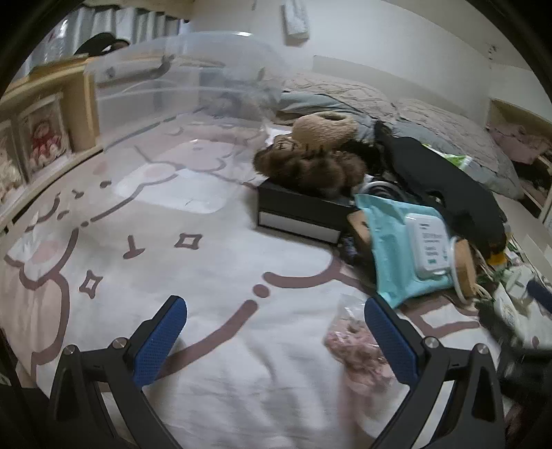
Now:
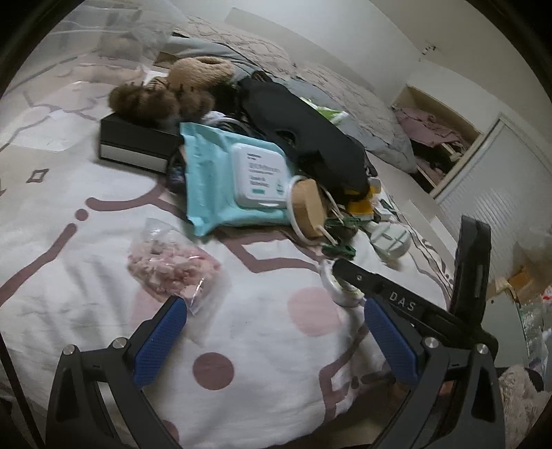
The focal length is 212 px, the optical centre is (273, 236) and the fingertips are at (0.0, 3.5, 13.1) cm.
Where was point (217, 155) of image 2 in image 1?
[396, 228]
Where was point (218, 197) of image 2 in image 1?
[404, 272]
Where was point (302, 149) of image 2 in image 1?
[453, 208]
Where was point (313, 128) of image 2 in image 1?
[457, 185]
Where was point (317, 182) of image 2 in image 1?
[469, 241]
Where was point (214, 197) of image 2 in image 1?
[400, 272]
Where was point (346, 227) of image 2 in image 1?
[493, 282]
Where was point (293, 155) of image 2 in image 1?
[448, 217]
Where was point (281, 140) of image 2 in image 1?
[435, 202]
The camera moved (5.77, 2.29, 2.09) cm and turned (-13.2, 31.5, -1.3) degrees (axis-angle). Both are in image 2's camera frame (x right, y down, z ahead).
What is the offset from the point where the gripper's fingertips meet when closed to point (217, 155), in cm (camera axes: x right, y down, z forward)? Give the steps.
Match in image 1: (396, 228)
Lens distortion: too large to triangulate
Depth ≈ 17.1 cm
Right of the camera ≈ -5.0 cm
Down from the camera ≈ -7.1 cm
From the fingertips = (right, down, depth) - fingertips = (-5.0, -7.1, 17.1) - (0.0, 3.5, 13.1) = (-5.0, -10.6, 4.0) cm
Is that point where the fingertips would close? no
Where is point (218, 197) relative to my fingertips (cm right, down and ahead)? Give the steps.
Match in image 1: (404, 272)
Lens distortion: too large to triangulate
Depth ≈ 16.7 cm
Right of the camera ≈ -4.5 cm
Down from the camera ≈ -3.2 cm
From the fingertips = (right, down, depth) - fingertips = (-4.5, -3.2, 16.7) - (0.0, 3.5, 13.1) = (-4.5, -6.7, 3.6) cm
Is that point where the fingertips would close? no
